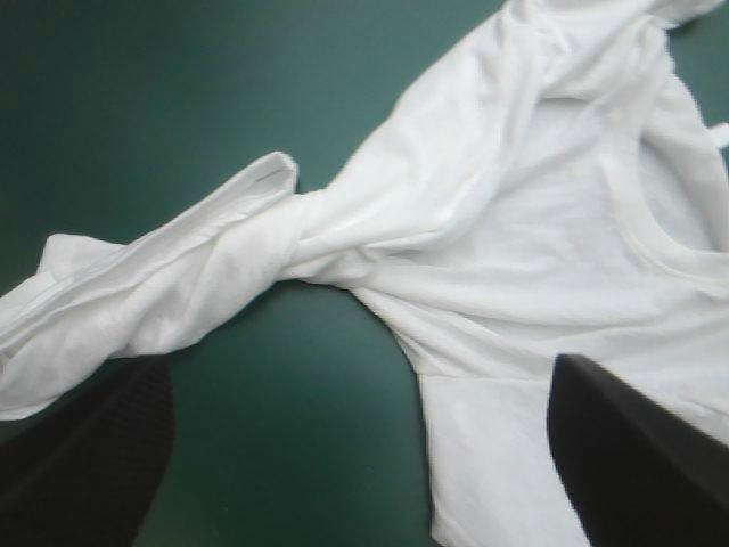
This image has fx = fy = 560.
Euclidean pixel column 312, row 215–pixel column 317, row 122 (centimeters)	8.2
pixel column 317, row 122 observed depth (centimeters)	39.1
measured depth of pixel column 505, row 104 (centimeters)	39.2
